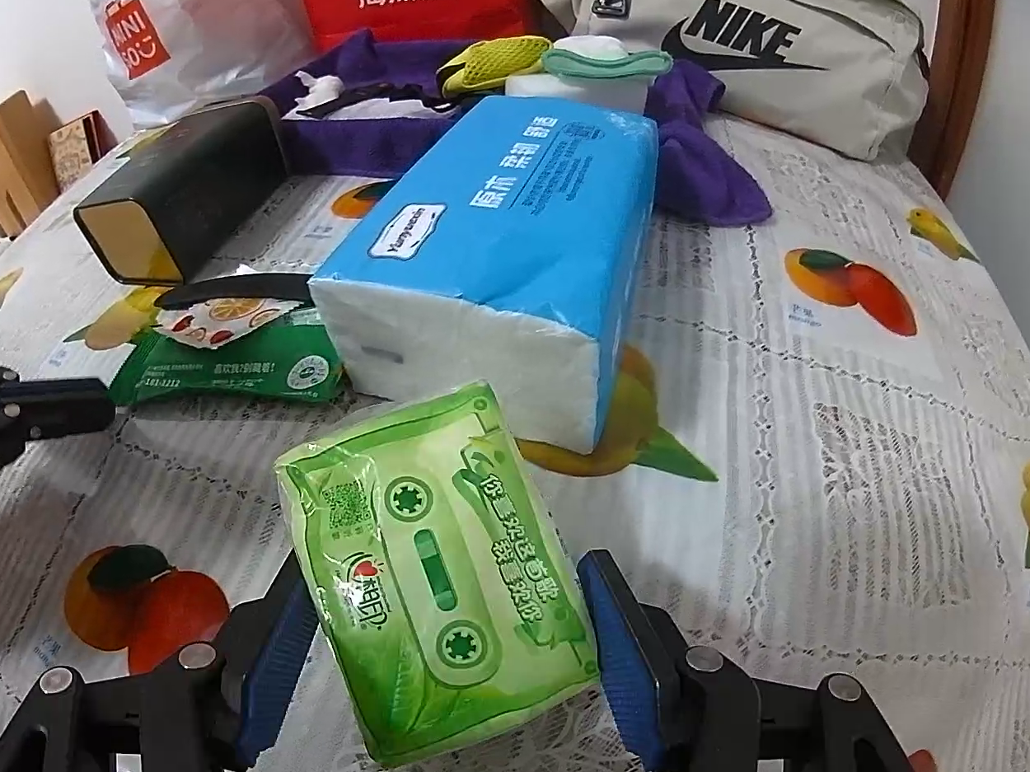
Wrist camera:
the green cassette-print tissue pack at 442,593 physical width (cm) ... 5.1
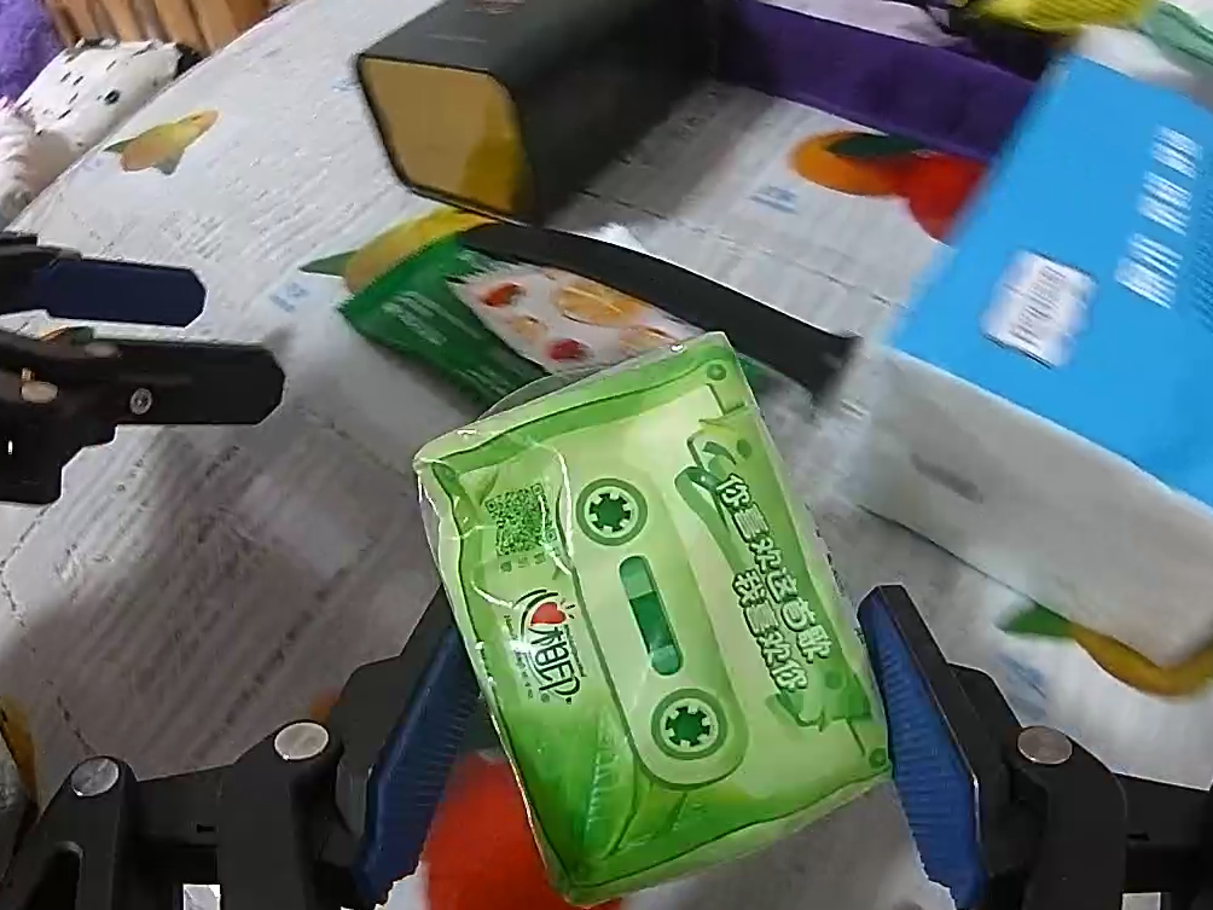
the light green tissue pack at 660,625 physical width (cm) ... 5.2
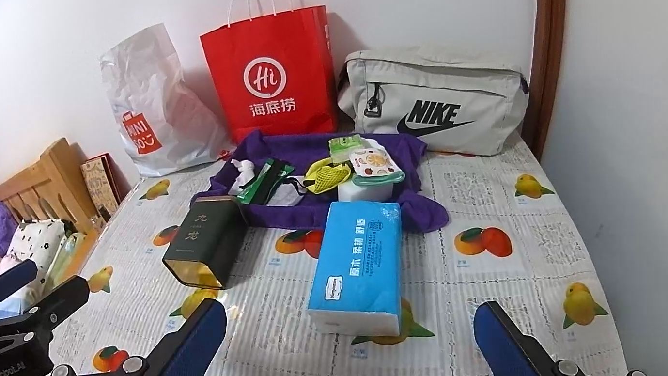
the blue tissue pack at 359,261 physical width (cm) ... 8.7
